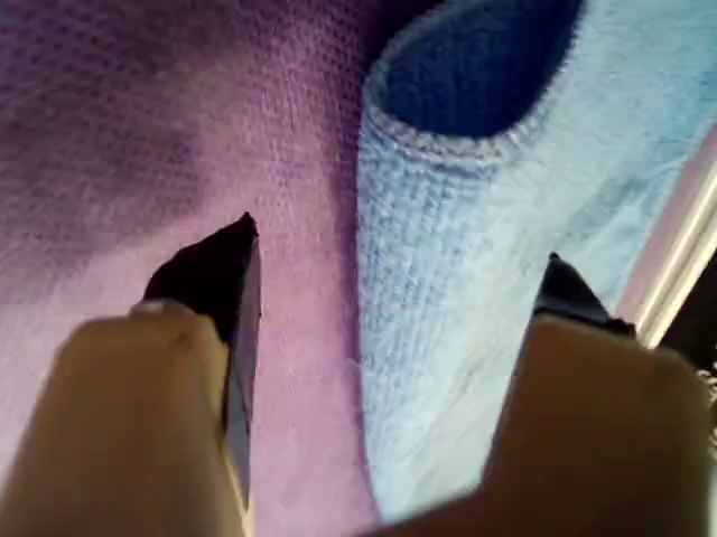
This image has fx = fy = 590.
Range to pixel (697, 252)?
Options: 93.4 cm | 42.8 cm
42.8 cm

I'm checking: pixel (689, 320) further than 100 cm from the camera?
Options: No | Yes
No

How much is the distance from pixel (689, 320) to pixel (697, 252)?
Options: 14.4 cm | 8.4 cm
14.4 cm

